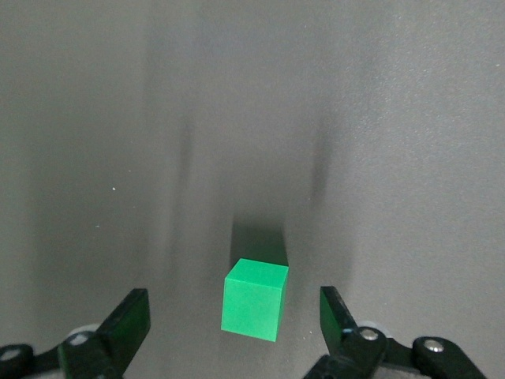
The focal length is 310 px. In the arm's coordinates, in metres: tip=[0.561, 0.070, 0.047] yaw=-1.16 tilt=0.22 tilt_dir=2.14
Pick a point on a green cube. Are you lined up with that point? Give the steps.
Green cube: pixel (254, 300)
Where the gripper would land: (243, 294)
Offset right in the picture: about 0.006 m
Offset up in the picture: about -0.003 m
Picture right, in the arm's axes = (cos(yaw), sin(yaw)) = (cos(-1.16), sin(-1.16)) = (0.399, -0.917)
Picture up, in the arm's axes = (-sin(yaw), cos(yaw)) = (0.917, 0.399)
Move = offset right * picture right + offset up * picture up = 0.006 * (0.399, -0.917) + (-0.003) * (0.917, 0.399) = (0.000, -0.007) m
Goal = tip + move = (0.561, 0.070) + (0.000, -0.007) = (0.561, 0.063) m
Length of the move = sqrt(0.000^2 + (-0.007)^2) = 0.007 m
Lined up (within 0.02 m)? 0.007 < 0.02, so yes
